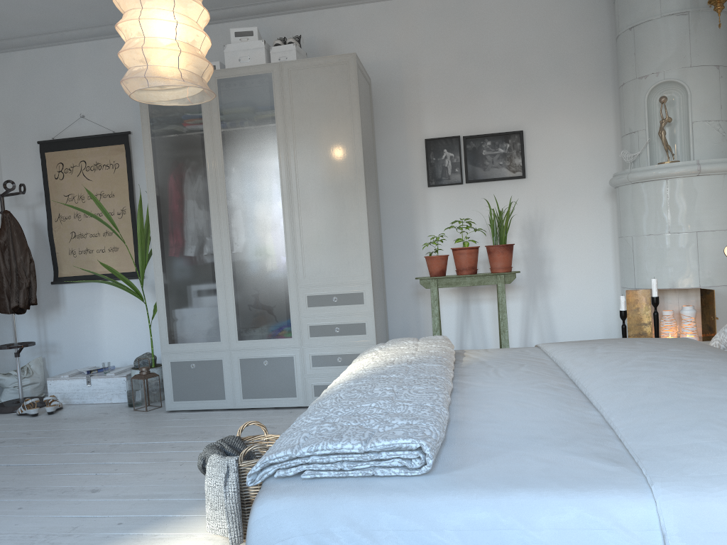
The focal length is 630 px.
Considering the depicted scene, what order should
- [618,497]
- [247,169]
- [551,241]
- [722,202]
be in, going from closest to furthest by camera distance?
[618,497] < [722,202] < [551,241] < [247,169]

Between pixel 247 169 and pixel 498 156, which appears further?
pixel 247 169

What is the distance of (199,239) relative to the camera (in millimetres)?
6759

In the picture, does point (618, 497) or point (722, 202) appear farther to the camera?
point (722, 202)

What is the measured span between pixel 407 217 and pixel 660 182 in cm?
169

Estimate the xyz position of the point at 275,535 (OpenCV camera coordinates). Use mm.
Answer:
(-160, 457, 1143)

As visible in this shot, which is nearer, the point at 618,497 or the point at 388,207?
the point at 618,497

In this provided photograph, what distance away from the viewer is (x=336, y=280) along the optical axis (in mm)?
3922

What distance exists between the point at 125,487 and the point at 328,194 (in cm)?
202

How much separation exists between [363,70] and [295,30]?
861 mm

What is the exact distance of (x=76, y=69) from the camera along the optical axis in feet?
16.1

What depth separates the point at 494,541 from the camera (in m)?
1.07

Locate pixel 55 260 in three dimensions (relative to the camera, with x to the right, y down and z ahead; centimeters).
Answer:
(-245, -19, 502)

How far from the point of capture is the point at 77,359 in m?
5.06

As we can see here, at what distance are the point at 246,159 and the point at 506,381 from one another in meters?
5.61

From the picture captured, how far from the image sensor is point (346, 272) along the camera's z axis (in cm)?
391

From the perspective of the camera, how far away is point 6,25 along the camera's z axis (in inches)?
183

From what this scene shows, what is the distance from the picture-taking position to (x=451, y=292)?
455 cm

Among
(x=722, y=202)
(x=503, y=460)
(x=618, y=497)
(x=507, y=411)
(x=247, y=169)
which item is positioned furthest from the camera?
(x=247, y=169)

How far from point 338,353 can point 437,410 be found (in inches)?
100

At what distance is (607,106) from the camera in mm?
4308

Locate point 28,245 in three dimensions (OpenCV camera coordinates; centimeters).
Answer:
(-245, -28, 459)

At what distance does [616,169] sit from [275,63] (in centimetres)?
240
